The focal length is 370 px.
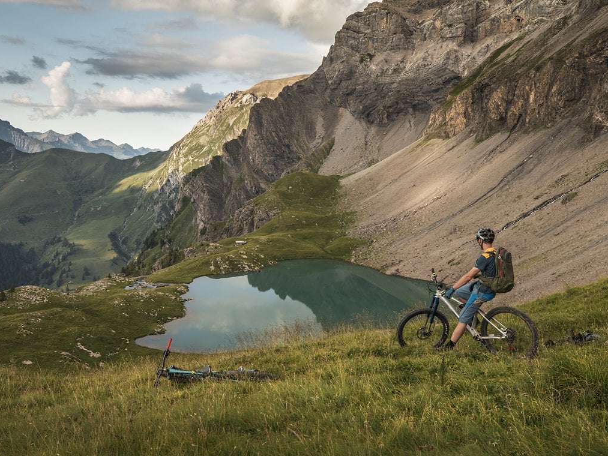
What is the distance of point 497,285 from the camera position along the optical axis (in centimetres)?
1179

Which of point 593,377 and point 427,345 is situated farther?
point 427,345

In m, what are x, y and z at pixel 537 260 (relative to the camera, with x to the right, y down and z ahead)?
(37.27, 5.14, 59.72)

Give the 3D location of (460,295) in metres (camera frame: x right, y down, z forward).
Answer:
(5.45, 2.35, 13.01)

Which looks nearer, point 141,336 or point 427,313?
point 427,313

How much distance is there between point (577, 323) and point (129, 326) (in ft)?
213

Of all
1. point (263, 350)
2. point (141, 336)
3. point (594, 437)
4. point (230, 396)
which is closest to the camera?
point (594, 437)

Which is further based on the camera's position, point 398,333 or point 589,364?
point 398,333

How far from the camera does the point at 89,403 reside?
367 inches

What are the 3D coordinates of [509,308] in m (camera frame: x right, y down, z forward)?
(6.62, 2.61, 12.05)

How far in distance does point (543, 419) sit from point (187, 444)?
5.34 metres

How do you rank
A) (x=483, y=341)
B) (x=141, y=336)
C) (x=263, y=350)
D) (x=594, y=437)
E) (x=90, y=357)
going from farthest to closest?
(x=141, y=336)
(x=90, y=357)
(x=263, y=350)
(x=483, y=341)
(x=594, y=437)

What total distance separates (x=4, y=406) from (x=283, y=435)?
30.6 feet

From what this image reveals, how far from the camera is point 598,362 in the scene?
6.69 meters

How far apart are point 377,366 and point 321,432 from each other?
15.5 ft

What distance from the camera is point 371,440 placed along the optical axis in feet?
17.4

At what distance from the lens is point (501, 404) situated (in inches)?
261

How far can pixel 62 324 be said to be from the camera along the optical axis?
56811 millimetres

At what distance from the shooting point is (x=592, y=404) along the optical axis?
19.7 ft

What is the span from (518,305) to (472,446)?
86.4 ft

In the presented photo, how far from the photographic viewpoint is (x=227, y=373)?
11.2 m

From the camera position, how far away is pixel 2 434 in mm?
6927

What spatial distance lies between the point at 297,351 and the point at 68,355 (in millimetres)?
44970
